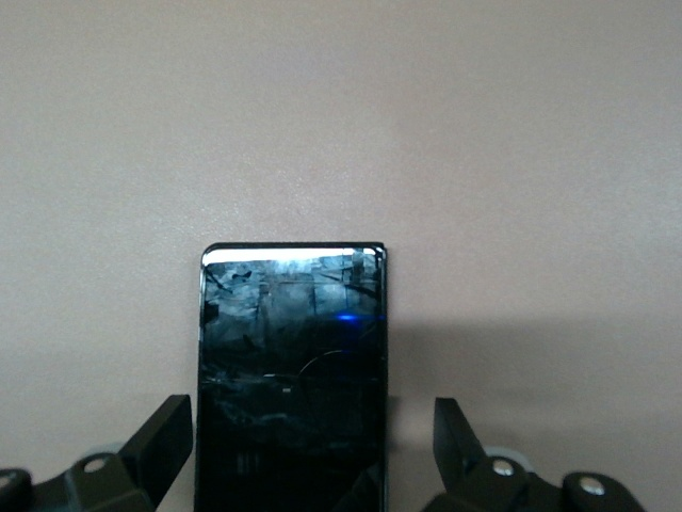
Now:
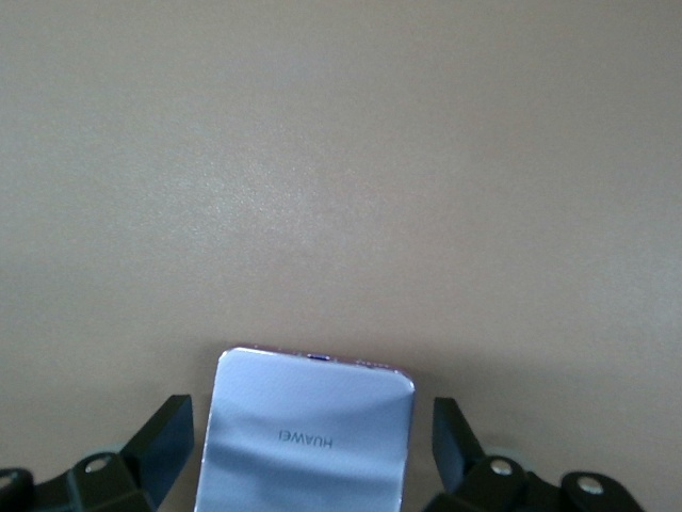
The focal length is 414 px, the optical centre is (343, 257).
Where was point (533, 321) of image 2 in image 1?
[504, 275]
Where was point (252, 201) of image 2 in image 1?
[192, 229]
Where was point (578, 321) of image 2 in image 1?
[550, 263]
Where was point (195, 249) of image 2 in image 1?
[149, 291]
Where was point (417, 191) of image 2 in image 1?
[352, 175]
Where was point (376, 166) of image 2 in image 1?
[306, 162]
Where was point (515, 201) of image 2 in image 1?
[454, 158]
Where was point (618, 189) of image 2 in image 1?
[557, 117]
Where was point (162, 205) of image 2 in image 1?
[107, 257]
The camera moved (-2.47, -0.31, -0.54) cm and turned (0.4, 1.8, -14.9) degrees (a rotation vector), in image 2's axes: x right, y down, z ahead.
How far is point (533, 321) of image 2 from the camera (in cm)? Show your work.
In image 1: (504, 275)
Lens distortion: small
Without the rotation = (504, 275) rotated by (-0.4, -1.8, 14.9) degrees = (479, 316)
Parallax in x = 479 - 533 = -54 px
Pixels from centre = 479 - 343 = 136 px
Depth = (focal length * move right - pixels from centre * move ahead) / parallax = (414 * (-2.47) - 136 * (-0.54)) / (-54) = (-1022.58 - (-73.44)) / (-54) = -949.14 / (-54) = 17.6 cm
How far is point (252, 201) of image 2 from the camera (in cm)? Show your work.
In image 1: (192, 229)
Lens distortion: small
Without the rotation = (192, 229) rotated by (-0.4, -1.8, 14.9) degrees = (189, 192)
Parallax in x = 189 - 252 = -63 px
Pixels from centre = 189 - 343 = -154 px
Depth = (focal length * move right - pixels from centre * move ahead) / parallax = (414 * (-2.47) - (-154) * (-0.54)) / (-63) = (-1022.58 - 83.16) / (-63) = -1105.74 / (-63) = 17.6 cm
